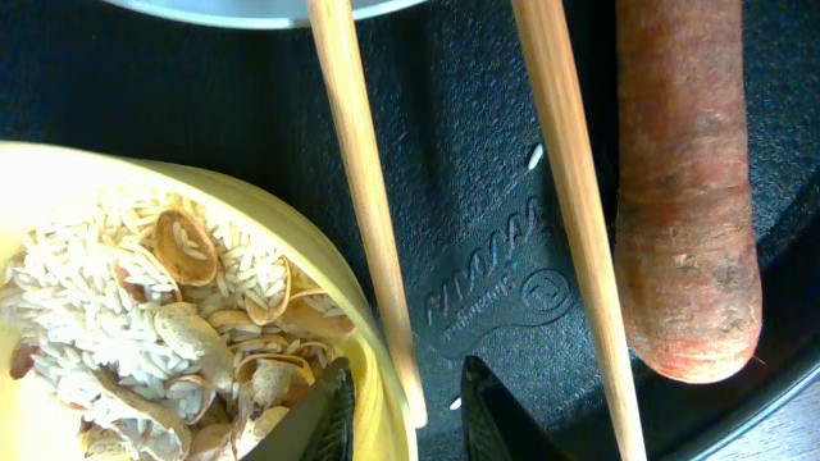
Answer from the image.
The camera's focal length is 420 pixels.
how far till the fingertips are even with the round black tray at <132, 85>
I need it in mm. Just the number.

35

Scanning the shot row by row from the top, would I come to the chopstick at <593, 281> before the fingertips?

yes

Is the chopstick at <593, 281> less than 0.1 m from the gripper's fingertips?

yes

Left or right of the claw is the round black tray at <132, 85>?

left

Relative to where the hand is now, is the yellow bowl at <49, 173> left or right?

left

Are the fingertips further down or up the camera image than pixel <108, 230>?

down

